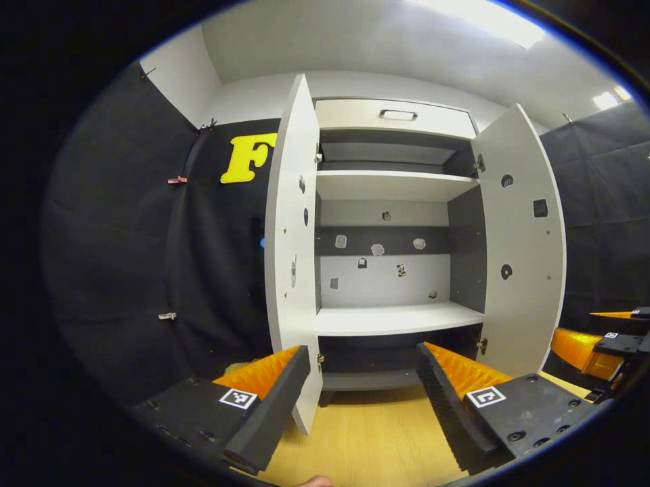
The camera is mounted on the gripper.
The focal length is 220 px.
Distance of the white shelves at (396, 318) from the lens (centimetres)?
Approx. 59.4 cm
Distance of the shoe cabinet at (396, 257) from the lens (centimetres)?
Approx. 78.1 cm
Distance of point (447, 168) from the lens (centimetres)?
Approx. 68.3 cm
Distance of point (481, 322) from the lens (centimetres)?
Approx. 46.3 cm
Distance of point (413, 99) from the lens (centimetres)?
Approx. 93.7 cm
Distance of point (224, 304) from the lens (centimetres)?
Approx. 90.4 cm
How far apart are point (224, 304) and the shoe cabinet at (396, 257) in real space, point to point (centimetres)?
Approx. 80.1 cm
